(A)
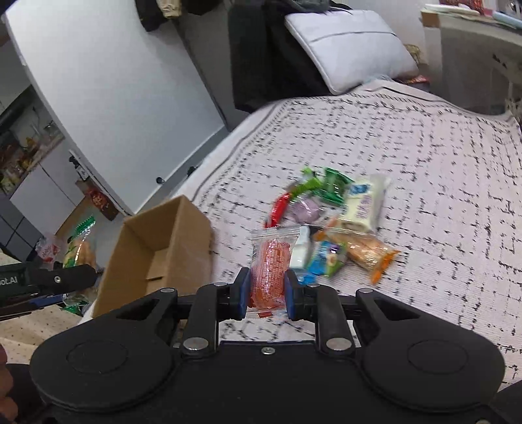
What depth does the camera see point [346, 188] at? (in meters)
Around 0.344 m

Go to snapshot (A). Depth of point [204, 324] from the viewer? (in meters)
Around 0.065 m

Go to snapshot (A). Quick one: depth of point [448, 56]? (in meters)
Around 0.555 m

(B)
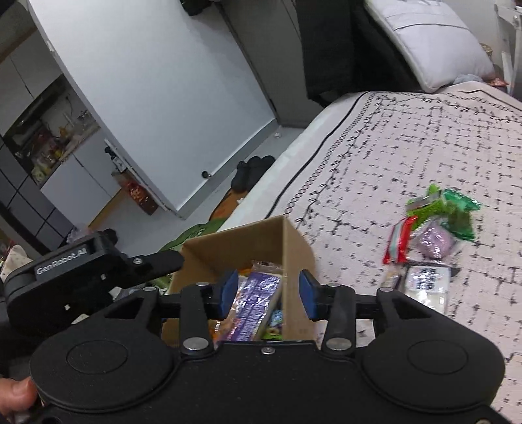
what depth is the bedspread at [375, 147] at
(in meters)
Around 0.379 m

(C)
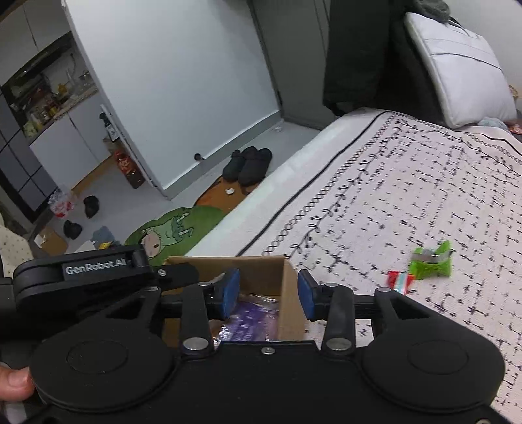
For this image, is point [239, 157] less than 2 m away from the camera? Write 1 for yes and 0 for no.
1

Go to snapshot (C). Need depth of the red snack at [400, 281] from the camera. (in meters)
Around 0.239 m

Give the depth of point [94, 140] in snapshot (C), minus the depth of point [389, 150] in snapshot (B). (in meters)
1.354 m

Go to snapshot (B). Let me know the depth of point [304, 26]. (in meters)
Around 0.467 m

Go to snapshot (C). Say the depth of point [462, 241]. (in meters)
Around 0.247 m

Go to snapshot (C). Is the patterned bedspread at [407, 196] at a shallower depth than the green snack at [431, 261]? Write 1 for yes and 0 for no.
0

